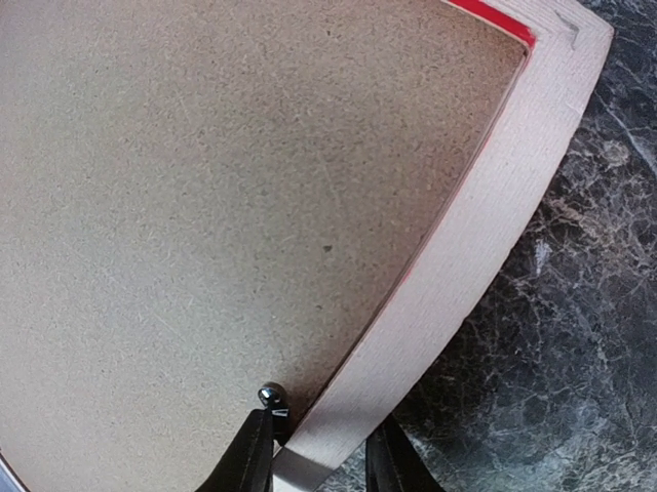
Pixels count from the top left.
Q1. Identify the one nearer the gripper fingertips: the rail at pixel column 482, row 227 or the red strip at pixel column 493, row 21.
A1. The rail

